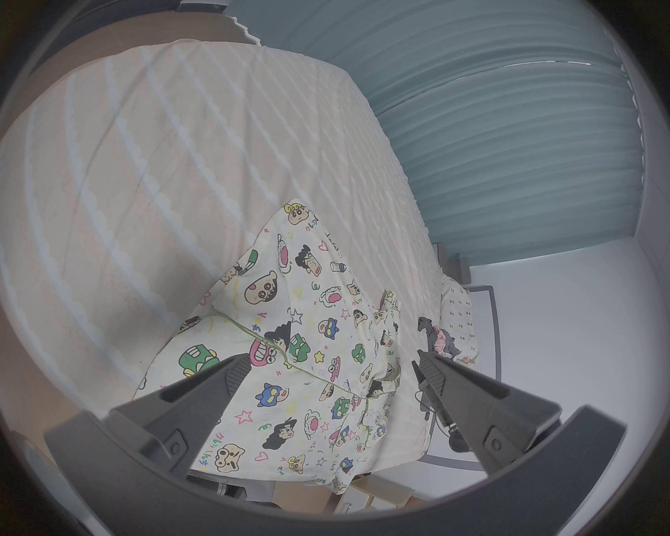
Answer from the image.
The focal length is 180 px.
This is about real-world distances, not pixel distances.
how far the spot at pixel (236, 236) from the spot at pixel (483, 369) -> 1.606 m
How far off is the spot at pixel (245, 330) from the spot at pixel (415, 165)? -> 1.502 m
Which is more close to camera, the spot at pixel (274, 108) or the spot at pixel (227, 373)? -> The spot at pixel (227, 373)
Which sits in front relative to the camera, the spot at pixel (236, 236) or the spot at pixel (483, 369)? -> The spot at pixel (236, 236)
